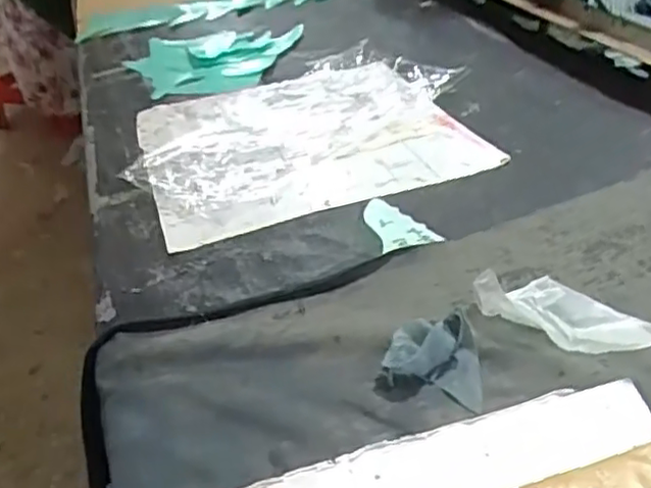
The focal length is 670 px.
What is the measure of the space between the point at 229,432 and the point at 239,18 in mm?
876

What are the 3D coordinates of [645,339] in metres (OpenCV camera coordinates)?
(0.209, 0.062, 0.439)

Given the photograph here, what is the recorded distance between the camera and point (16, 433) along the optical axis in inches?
51.85

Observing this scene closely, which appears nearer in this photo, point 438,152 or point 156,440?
point 156,440

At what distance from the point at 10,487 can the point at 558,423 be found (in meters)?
1.158

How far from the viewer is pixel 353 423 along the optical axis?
16.07 inches

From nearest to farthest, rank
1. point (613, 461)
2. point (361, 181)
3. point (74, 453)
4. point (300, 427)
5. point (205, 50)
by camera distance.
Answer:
point (613, 461) → point (300, 427) → point (361, 181) → point (205, 50) → point (74, 453)

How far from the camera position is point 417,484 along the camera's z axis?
373 mm

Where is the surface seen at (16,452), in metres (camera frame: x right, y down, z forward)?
(-0.592, 0.400, 1.286)

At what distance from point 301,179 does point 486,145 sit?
0.611 feet

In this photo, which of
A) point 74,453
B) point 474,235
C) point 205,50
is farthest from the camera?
point 74,453

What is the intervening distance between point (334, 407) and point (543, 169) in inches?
12.80

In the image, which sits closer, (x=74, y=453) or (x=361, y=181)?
(x=361, y=181)

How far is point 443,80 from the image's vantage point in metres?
0.759

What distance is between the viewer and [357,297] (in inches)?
19.46

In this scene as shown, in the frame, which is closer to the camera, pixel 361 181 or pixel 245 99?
pixel 361 181

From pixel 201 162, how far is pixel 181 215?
9.6 centimetres

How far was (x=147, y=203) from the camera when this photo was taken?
0.640 m

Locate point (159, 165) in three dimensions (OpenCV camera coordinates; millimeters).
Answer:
(-173, -82, 701)

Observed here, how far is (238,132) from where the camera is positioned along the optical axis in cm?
72.9

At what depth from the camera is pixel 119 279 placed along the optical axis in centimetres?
55.3

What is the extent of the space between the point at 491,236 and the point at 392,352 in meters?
0.163

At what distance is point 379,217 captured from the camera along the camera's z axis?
57.2cm
